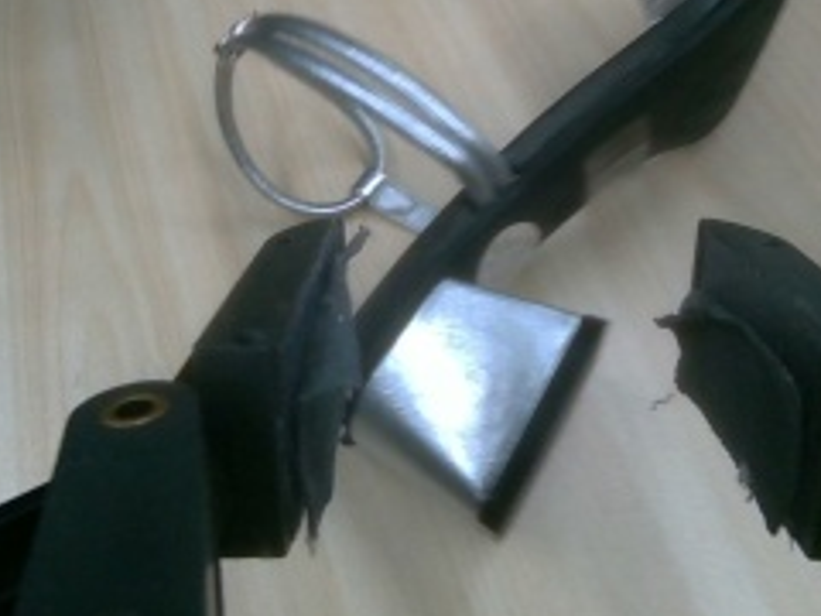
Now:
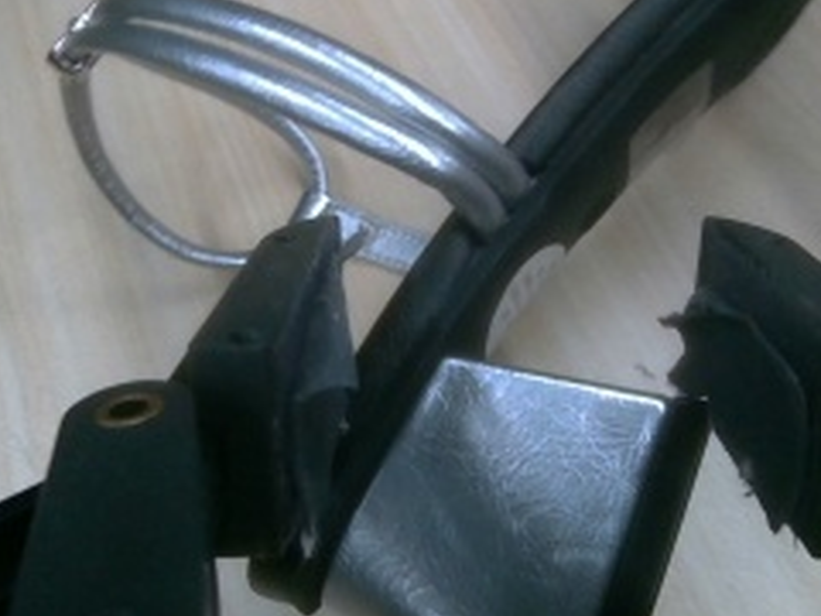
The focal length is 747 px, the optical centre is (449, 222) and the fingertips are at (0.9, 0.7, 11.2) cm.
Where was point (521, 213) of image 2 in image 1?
[505, 196]
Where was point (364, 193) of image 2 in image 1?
[407, 174]
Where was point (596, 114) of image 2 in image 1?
[564, 138]
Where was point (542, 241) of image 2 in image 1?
[517, 217]
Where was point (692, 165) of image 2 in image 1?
[667, 200]
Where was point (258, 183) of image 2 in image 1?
[331, 157]
